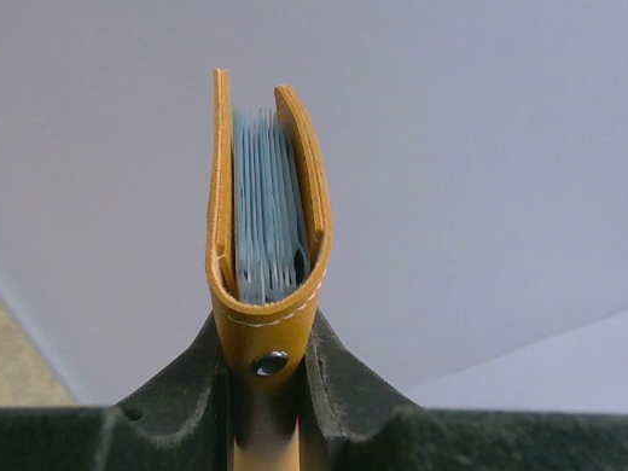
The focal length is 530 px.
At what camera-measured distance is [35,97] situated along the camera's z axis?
570 millimetres

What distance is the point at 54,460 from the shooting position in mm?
31

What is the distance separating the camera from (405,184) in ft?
2.216

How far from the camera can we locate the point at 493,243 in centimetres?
73.0

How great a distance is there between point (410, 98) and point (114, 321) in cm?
47.9

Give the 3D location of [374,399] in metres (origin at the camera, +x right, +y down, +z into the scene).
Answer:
(0.009, 0.025, 0.081)

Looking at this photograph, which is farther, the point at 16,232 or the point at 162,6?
the point at 16,232

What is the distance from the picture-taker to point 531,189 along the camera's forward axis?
2.311ft

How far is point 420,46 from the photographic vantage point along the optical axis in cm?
60.6

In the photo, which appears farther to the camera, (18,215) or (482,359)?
(482,359)

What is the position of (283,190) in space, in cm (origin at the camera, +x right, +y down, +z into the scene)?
(-0.7, -0.9, 10.8)

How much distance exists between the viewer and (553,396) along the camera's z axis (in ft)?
2.406

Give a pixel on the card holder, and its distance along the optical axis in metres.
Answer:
(268, 220), 0.101 metres

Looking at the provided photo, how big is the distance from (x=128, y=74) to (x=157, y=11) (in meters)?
0.074

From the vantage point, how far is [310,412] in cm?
7.8

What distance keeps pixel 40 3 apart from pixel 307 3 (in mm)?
281

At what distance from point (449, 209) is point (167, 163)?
0.364m

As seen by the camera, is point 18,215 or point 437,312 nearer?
point 18,215
